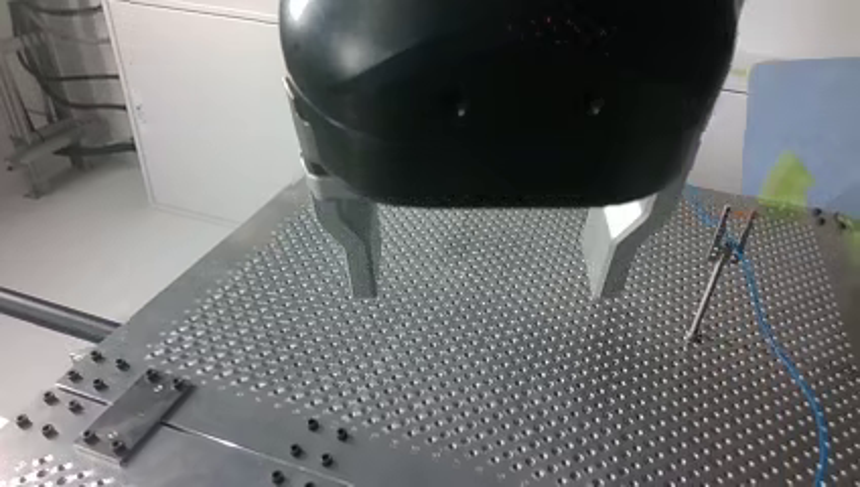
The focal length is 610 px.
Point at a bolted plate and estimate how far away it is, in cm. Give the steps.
Location: (130, 416)
Endpoints: (96, 456), (174, 373)
Span in the image = sqrt((174 - 96)^2 + (456 - 373)^2) = 114 px
True span ≈ 10.0 cm
Depth = focal length * true span / span in the image = 610 * 10.0 / 114 = 53.5 cm
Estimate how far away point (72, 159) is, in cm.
228.0
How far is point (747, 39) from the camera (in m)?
1.091
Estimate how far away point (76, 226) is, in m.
2.066
